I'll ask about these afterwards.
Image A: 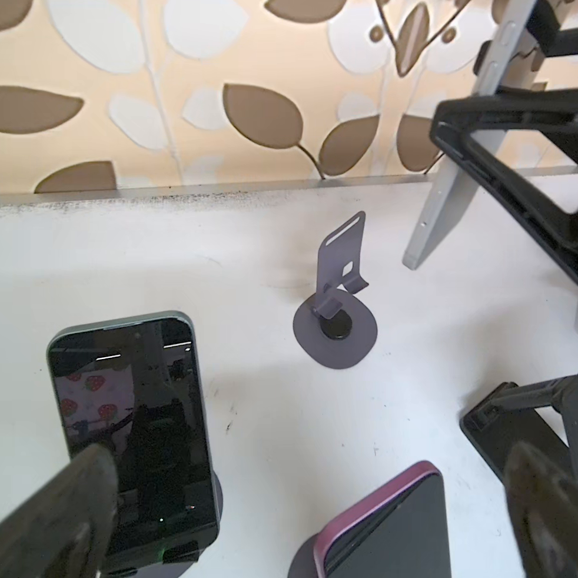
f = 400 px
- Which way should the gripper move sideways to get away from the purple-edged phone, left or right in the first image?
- left
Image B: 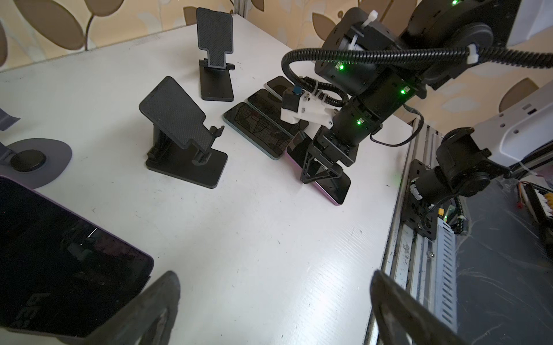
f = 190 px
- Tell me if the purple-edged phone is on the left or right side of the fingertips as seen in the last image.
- left
